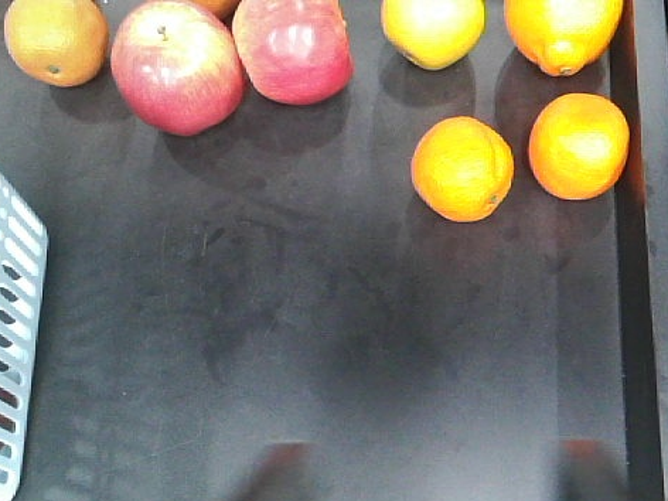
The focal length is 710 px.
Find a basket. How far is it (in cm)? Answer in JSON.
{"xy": [14, 237], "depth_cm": 47.7}
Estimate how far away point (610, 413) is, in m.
0.492
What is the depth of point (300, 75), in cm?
53.3
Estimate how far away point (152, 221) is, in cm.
54.9
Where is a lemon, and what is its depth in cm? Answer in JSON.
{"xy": [432, 31], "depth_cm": 54.7}
